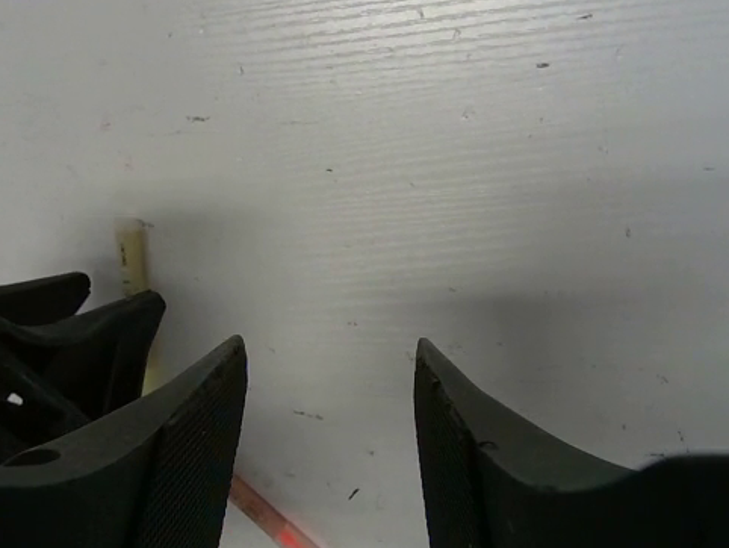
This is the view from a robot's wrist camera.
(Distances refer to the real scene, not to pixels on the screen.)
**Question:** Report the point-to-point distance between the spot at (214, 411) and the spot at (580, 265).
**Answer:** 182 mm

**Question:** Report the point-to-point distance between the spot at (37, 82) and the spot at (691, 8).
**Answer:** 291 mm

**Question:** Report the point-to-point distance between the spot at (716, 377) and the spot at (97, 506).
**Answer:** 254 mm

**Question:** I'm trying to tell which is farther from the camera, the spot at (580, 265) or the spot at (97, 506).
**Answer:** The spot at (580, 265)

